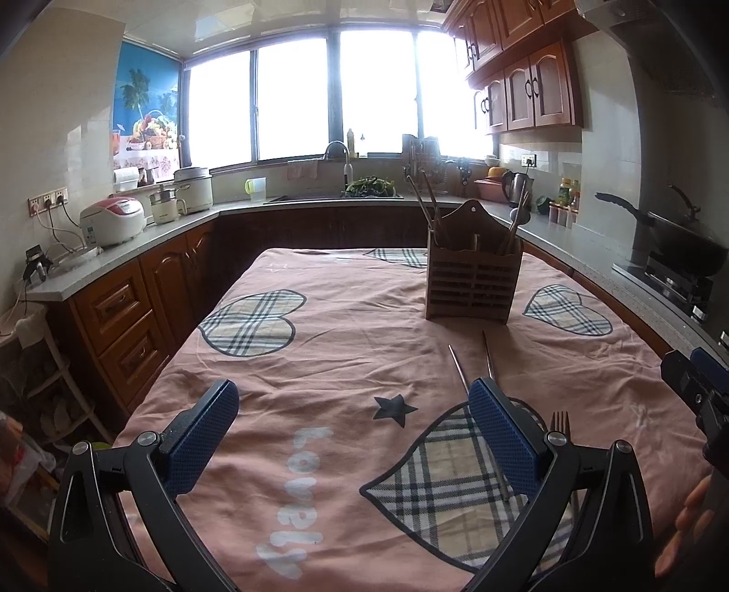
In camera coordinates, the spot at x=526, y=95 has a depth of 94.0 cm.
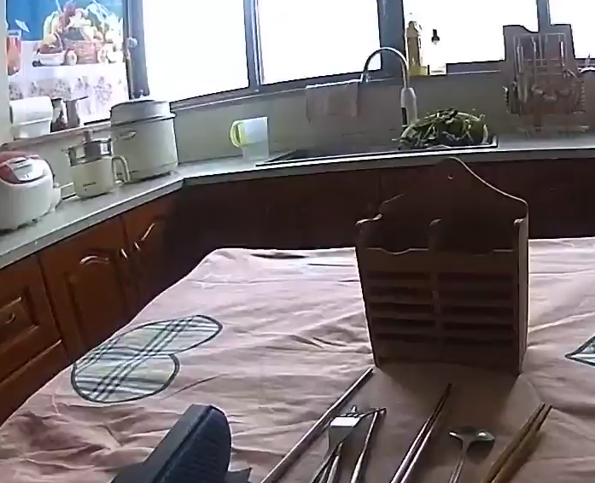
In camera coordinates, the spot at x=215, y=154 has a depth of 242.4 cm.
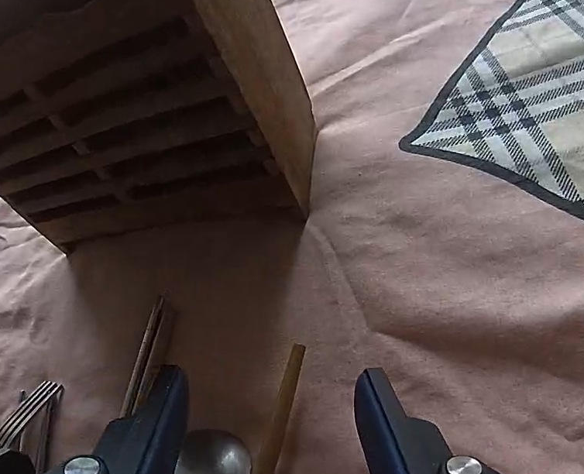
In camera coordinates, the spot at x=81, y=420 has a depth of 16.7 cm.
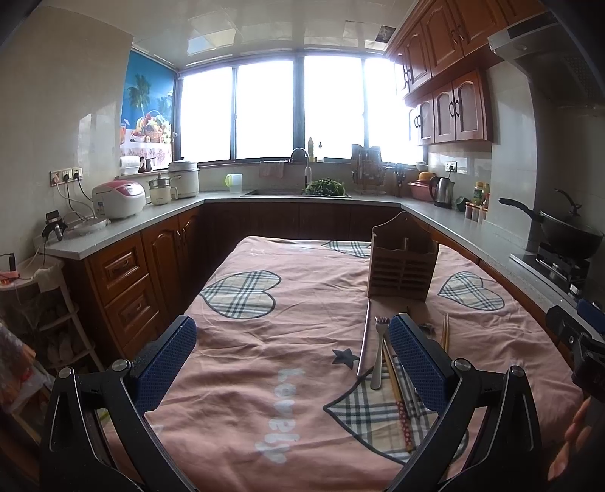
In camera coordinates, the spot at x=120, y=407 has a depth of 4.2 cm.
